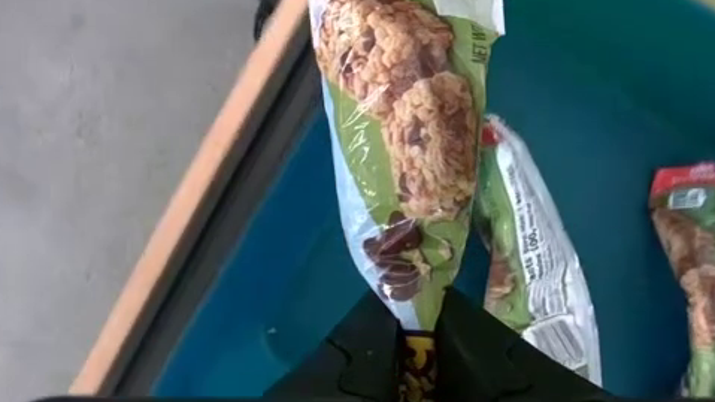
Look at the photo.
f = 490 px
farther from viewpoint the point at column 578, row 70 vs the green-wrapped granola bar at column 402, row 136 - the point at column 578, row 70
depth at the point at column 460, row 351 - 7.1 cm
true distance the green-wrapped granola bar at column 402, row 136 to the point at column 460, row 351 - 3.4 cm
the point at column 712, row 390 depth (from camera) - 15.1 cm
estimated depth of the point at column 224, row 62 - 94.0 cm
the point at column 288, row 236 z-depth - 18.5 cm
